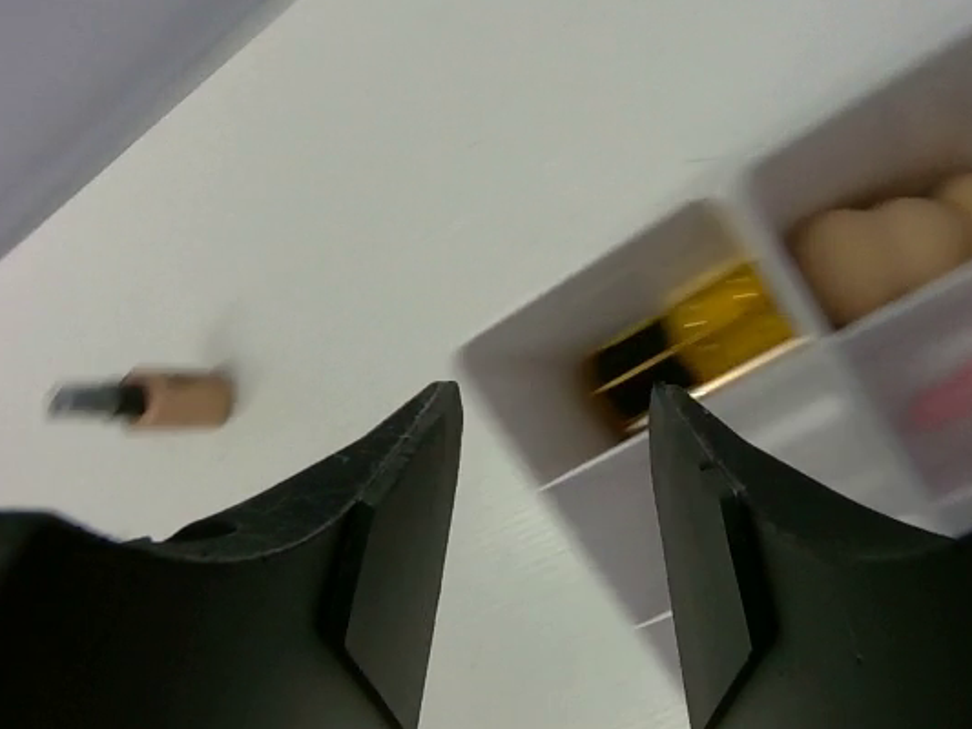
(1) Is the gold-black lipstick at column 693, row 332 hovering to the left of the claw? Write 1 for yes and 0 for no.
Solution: 0
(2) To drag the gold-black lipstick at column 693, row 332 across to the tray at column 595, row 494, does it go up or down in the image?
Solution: down
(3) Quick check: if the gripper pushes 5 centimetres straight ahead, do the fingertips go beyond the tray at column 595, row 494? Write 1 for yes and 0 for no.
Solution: 1
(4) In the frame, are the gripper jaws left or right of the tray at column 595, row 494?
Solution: left
